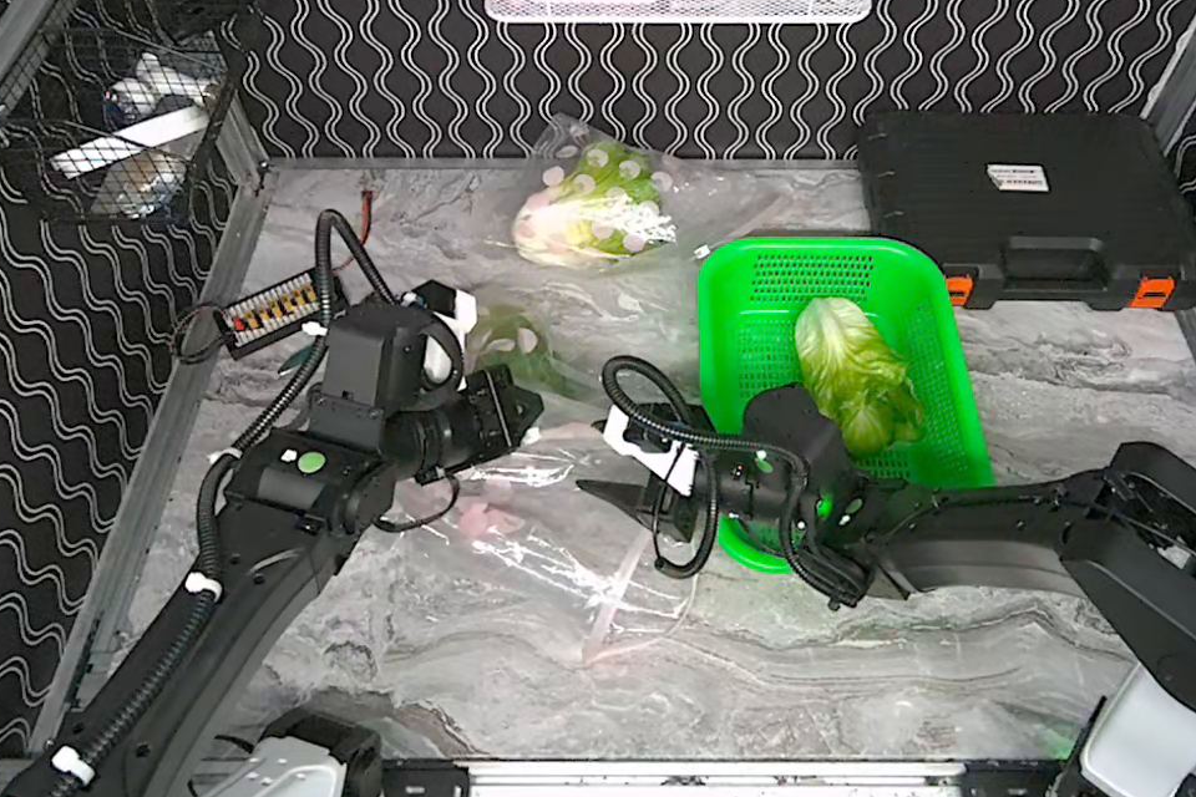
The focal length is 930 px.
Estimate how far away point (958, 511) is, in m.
0.60
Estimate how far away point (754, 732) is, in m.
0.81
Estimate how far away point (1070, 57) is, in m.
1.15
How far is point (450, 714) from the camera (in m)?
0.81
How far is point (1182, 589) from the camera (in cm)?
47.5
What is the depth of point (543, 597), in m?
0.87
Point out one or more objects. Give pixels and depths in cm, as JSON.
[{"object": "black tool case", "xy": [1017, 209], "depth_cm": 110.4}, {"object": "white items in black basket", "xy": [155, 116], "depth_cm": 76.5}]
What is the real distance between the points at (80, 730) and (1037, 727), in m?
0.74
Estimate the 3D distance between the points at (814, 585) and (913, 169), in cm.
60.8
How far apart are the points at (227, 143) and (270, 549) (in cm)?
84.5
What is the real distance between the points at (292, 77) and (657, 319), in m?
0.56
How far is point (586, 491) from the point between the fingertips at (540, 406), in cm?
8.2
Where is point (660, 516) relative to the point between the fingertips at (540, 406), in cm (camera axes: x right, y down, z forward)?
10.3, 7.7, -6.1
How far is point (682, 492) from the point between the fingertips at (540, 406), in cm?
14.6
